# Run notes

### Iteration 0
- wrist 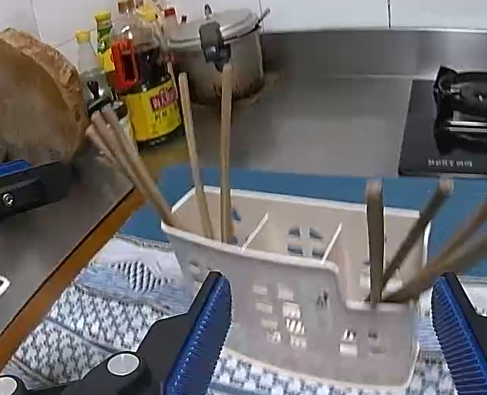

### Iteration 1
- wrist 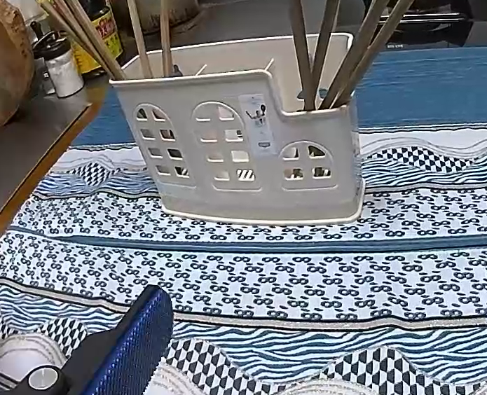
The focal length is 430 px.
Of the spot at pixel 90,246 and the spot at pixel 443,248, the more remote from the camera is the spot at pixel 90,246.
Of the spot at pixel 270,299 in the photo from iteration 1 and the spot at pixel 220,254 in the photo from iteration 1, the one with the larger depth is the spot at pixel 220,254 in the photo from iteration 1.
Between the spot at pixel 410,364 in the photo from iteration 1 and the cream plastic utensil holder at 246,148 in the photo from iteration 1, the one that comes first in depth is the spot at pixel 410,364 in the photo from iteration 1.
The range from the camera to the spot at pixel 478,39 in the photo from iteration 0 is 834 millimetres.
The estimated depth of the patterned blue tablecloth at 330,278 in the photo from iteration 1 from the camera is 320 millimetres.
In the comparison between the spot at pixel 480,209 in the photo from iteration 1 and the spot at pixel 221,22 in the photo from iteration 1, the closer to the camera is the spot at pixel 480,209 in the photo from iteration 1.
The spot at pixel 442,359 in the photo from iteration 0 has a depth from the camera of 328 millimetres.
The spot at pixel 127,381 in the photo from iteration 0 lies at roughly 81 millimetres from the camera.
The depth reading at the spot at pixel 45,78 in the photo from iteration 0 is 682 millimetres.
